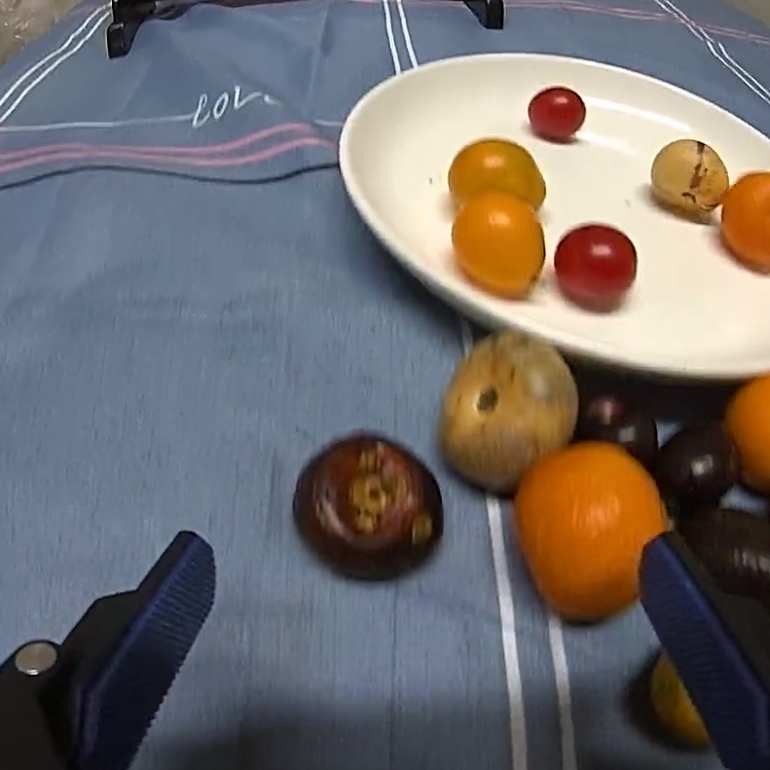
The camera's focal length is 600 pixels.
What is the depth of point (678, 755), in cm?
12.9
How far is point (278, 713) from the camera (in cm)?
13.5
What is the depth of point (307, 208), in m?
0.27
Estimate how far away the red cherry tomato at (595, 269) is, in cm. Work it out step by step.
Real span ≈ 3.3 cm
Opposite edges: (595, 224), (595, 309)
Apparent span = 309 − 224 = 85 px
Distance = focal length × real span / apparent span = 600 × 3.3 / 85 = 23.3 cm
